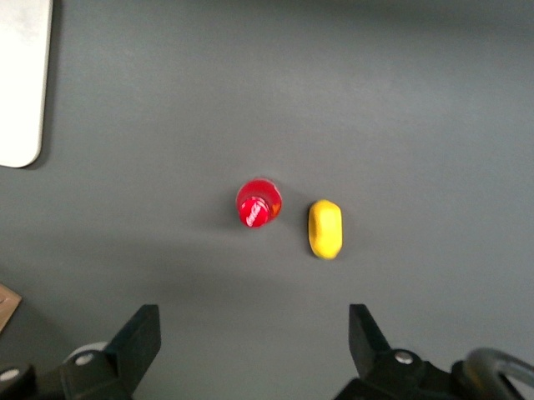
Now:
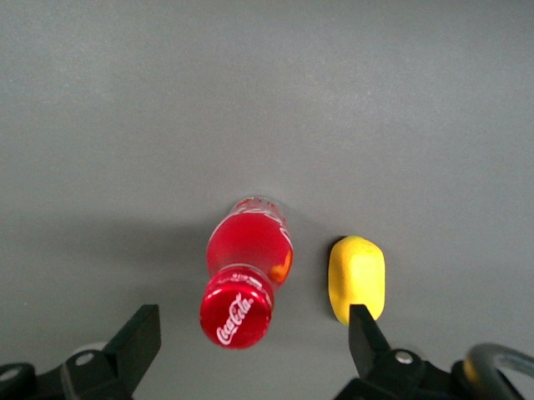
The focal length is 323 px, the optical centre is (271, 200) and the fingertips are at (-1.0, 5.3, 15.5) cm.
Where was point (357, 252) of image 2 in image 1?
[323, 208]
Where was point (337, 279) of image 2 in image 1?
[312, 227]
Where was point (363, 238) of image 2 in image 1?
[328, 201]
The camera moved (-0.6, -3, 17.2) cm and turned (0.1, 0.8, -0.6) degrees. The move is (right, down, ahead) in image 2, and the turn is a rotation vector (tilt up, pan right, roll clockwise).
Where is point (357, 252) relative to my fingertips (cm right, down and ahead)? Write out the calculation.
Same point in image 1: (323, 208)
Lens distortion: small
Corrected for the turn = (323, 208) rotated by (-0.1, -0.8, 0.6) degrees = (318, 209)
Parallax in y = 209 - 252 = -43 px
Pixels from centre = 209 - 200 = 9 px
Depth = (focal length · move down - pixels from centre · move ahead) / parallax = (323 · (-3) - 9 · 17.2) / (-43) = (-969 - 154.8) / (-43) = -1123.8 / (-43) = 26.1 cm
Right of the camera = (x - centre x) · depth / focal length = (357 - 271) · 26.1 / 323 = 6.9 cm
Down from the camera = (y - centre y) · depth / focal length = (252 - 200) · 26.1 / 323 = 4.2 cm
From the fingertips = (right, down, depth) - fingertips = (6.9, 4.2, 26.1) - (-1.0, 5.3, 15.5) = (7.9, -1.1, 10.6) cm
Between the fingers? no
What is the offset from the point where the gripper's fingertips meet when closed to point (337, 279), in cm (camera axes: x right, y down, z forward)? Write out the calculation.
Same point in image 1: (312, 227)
Lens distortion: small
Corrected for the turn = (312, 227) rotated by (-0.1, -0.8, 0.6) degrees = (307, 228)
Parallax in y = 228 - 279 = -51 px
Pixels from centre = 228 - 200 = 28 px
Depth = (focal length · move down - pixels from centre · move ahead) / parallax = (323 · (-3) - 28 · 17.2) / (-51) = (-969 - 481.6) / (-51) = -1450.6 / (-51) = 28.4 cm
Right of the camera = (x - centre x) · depth / focal length = (337 - 271) · 28.4 / 323 = 5.8 cm
Down from the camera = (y - centre y) · depth / focal length = (279 - 200) · 28.4 / 323 = 6.9 cm
From the fingertips = (right, down, depth) - fingertips = (5.8, 6.9, 28.4) - (-1.0, 5.3, 15.5) = (6.8, 1.6, 12.9) cm
Between the fingers? no
